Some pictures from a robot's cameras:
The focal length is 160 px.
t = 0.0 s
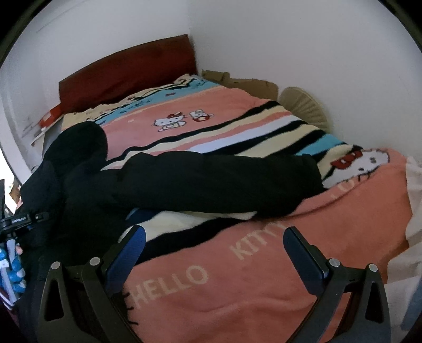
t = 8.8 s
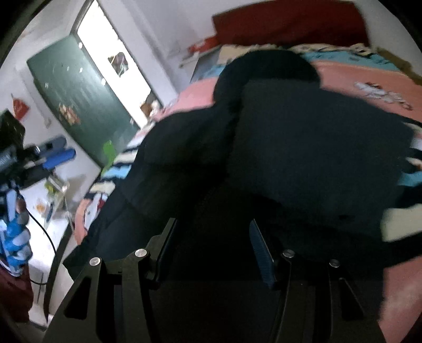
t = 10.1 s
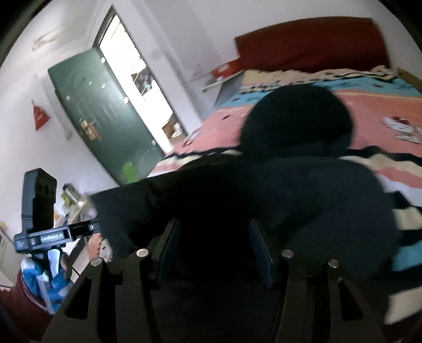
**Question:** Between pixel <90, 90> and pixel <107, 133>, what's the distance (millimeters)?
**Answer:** A string stretched from pixel <90, 90> to pixel <107, 133> would measure 600 mm.

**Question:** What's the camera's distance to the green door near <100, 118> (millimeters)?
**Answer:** The depth at the green door near <100, 118> is 1426 mm.

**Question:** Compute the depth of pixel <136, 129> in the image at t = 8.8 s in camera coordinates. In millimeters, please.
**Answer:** Relative to the camera, pixel <136, 129> in the image at t = 8.8 s sits at a depth of 1992 mm.

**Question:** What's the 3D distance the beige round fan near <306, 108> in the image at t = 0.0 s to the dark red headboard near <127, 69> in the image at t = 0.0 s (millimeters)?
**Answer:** Taking depth into account, the beige round fan near <306, 108> in the image at t = 0.0 s and the dark red headboard near <127, 69> in the image at t = 0.0 s are 1536 mm apart.

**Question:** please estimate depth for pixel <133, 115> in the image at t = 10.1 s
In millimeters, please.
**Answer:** Seen from the camera, pixel <133, 115> in the image at t = 10.1 s lies at a depth of 1827 mm.

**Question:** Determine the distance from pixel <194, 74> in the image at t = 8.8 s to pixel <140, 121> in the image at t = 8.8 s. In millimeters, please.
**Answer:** Straight-line distance, pixel <194, 74> in the image at t = 8.8 s to pixel <140, 121> in the image at t = 8.8 s: 1179 mm.

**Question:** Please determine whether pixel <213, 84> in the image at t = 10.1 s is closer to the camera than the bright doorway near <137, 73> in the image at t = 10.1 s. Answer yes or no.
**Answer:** yes

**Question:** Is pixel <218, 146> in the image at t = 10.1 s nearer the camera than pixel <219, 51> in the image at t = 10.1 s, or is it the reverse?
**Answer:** Of pixel <218, 146> in the image at t = 10.1 s and pixel <219, 51> in the image at t = 10.1 s, the one in front from the camera's view is pixel <218, 146> in the image at t = 10.1 s.

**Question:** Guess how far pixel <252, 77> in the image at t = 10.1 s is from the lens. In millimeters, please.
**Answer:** From the lens, pixel <252, 77> in the image at t = 10.1 s is about 1250 mm away.

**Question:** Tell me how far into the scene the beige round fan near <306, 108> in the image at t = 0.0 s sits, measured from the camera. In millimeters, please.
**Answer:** The beige round fan near <306, 108> in the image at t = 0.0 s appears at a camera distance of 485 mm.

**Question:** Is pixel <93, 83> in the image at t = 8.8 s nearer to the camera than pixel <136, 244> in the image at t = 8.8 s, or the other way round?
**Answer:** For pixel <136, 244> in the image at t = 8.8 s versus pixel <93, 83> in the image at t = 8.8 s, closer to the camera is pixel <136, 244> in the image at t = 8.8 s.

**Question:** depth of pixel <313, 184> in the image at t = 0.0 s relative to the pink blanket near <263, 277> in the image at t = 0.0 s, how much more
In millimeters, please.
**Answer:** Seen from the camera, pixel <313, 184> in the image at t = 0.0 s lies further off than the pink blanket near <263, 277> in the image at t = 0.0 s by about 64 mm.

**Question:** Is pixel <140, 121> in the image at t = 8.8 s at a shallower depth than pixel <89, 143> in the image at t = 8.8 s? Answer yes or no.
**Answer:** no

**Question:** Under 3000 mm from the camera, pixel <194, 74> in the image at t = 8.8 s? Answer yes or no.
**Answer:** yes

